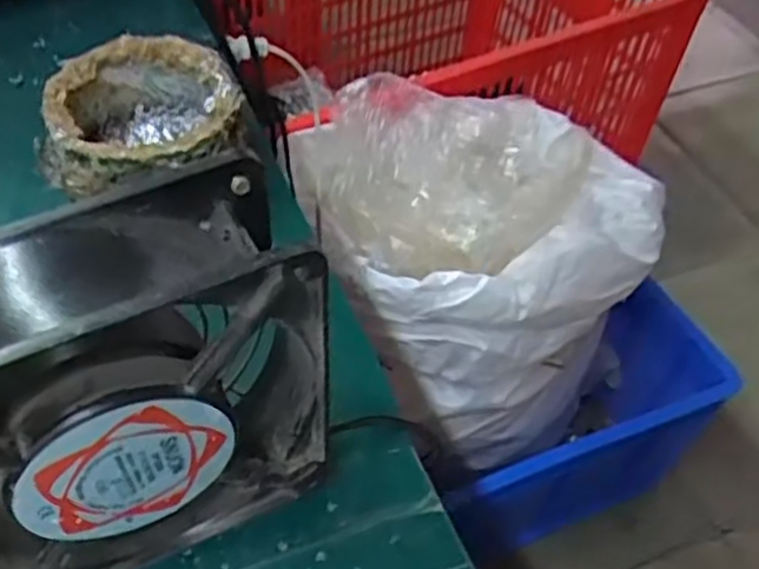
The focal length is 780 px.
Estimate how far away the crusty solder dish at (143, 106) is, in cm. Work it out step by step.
Edge pixels: (41, 158), (240, 90)
Real span: about 9.3 cm
Apparent span = sqrt((240 - 41)^2 + (158 - 90)^2) = 210 px
Depth = focal length * real span / apparent span = 780 * 9.3 / 210 = 34.5 cm
